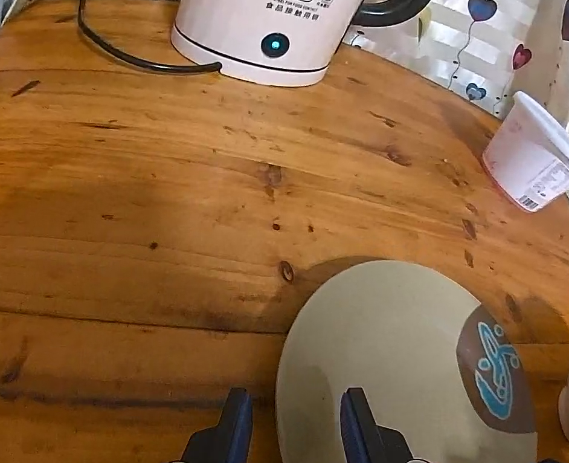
* **deeper of the spot at pixel [516, 242] and the spot at pixel [205, 285]:** the spot at pixel [516, 242]
* **estimated depth of the spot at pixel [446, 139]:** 351 mm
* **closer one (the spot at pixel [470, 146], the spot at pixel [298, 62]):** the spot at pixel [298, 62]
